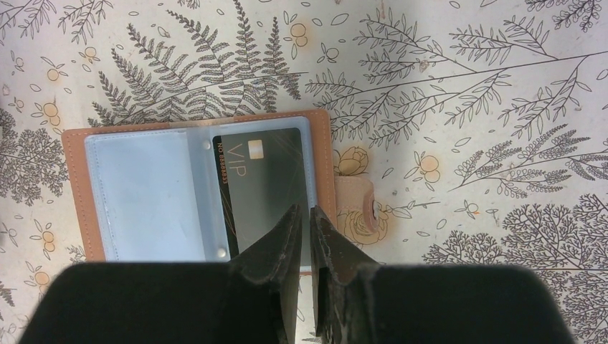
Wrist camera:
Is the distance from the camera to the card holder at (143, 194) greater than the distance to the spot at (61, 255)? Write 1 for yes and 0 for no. 0
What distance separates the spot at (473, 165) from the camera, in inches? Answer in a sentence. Relative to the camera, the spot at (473, 165) sits at a depth of 7.0 inches.
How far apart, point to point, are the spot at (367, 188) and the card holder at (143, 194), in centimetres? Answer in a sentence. Between the spot at (367, 188) and the card holder at (143, 194), the distance is 13.5 centimetres.
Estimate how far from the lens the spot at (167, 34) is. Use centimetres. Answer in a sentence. In this image, the depth of the spot at (167, 34) is roughly 19.3 centimetres.
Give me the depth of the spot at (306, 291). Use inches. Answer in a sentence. The range from the camera to the spot at (306, 291) is 8.2 inches.
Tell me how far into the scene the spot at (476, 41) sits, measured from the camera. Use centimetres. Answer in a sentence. The spot at (476, 41) appears at a camera distance of 16.7 centimetres.
